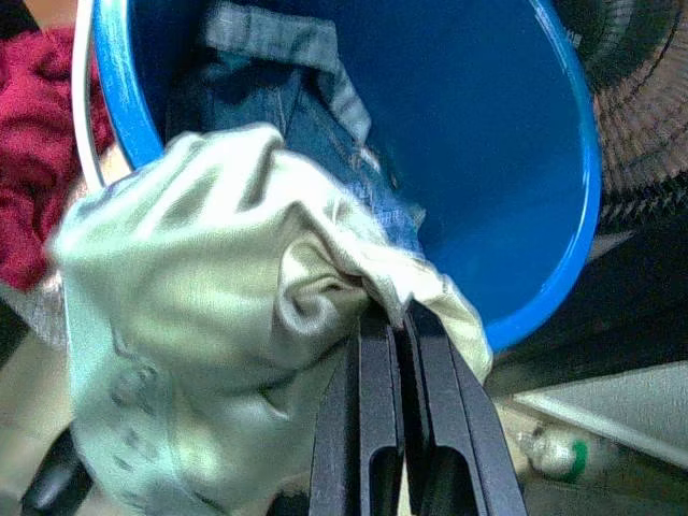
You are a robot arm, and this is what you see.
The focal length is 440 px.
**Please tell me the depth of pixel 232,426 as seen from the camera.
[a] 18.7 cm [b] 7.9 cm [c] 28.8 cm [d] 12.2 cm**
d

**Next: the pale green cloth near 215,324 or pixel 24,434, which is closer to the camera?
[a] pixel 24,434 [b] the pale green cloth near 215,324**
b

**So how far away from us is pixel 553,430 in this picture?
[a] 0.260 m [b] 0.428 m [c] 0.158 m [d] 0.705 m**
d

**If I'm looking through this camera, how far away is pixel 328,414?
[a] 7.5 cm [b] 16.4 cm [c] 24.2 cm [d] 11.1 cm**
a

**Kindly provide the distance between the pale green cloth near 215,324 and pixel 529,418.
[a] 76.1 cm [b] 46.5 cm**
a

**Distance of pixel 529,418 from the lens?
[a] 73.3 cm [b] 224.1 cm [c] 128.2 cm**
a

